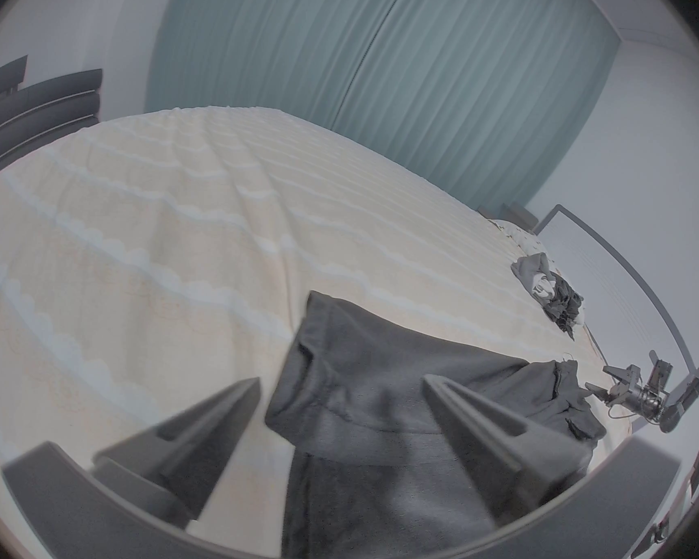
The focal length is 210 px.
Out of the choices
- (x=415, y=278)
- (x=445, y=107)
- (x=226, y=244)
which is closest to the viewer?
(x=226, y=244)

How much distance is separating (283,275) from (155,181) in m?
0.185

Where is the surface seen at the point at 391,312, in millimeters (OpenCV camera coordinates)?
(40, 31, 197)

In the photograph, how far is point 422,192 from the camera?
74.6 centimetres

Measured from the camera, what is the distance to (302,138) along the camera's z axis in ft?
1.843

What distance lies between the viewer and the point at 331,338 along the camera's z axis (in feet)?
0.469

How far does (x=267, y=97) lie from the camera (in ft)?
3.567

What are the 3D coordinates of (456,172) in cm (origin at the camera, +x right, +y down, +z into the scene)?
(80.6, -80.0, 138.9)

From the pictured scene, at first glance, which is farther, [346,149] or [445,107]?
[445,107]

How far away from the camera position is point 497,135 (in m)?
1.154

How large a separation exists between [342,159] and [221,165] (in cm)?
40.9

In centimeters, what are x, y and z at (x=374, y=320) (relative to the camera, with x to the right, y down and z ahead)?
(2.0, 3.4, 17.2)

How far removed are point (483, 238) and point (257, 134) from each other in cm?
81.2

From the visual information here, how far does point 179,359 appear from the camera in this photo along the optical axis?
3.37 inches

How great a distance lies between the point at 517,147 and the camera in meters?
1.182

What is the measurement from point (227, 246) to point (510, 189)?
2.053m

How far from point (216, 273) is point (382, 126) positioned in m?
1.527

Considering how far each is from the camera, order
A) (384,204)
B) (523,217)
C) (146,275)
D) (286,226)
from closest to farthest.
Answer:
(146,275)
(286,226)
(384,204)
(523,217)

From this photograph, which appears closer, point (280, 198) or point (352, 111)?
point (280, 198)

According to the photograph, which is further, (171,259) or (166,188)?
(166,188)

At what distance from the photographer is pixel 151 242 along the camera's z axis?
11.9cm

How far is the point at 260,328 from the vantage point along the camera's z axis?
127 mm

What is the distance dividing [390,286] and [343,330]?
0.308 ft
